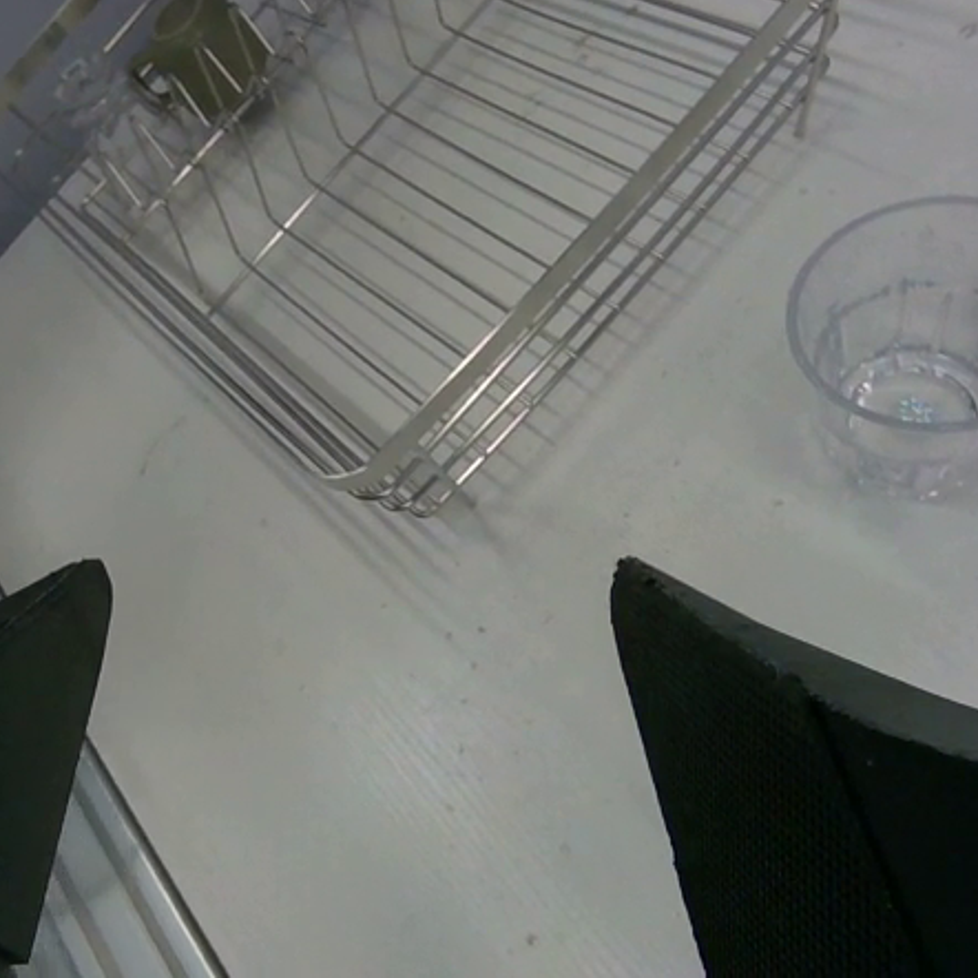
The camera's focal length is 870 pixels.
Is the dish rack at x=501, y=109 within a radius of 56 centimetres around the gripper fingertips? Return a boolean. True
